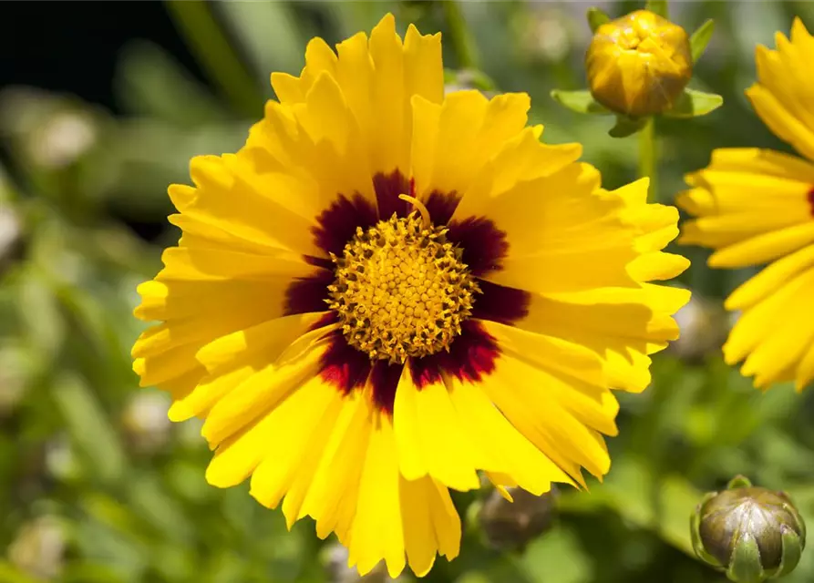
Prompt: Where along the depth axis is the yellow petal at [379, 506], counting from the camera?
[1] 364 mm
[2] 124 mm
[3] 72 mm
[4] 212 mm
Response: 2

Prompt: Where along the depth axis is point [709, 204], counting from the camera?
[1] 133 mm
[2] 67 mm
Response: 1

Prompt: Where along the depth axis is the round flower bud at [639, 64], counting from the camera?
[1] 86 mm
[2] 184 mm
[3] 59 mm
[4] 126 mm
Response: 4

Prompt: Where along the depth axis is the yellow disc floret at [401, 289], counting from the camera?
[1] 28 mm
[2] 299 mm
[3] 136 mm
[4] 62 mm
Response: 3

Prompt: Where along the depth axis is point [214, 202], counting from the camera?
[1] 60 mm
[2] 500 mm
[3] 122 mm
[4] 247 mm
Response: 3

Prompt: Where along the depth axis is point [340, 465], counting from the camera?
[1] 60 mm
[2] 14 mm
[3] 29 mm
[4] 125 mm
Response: 4

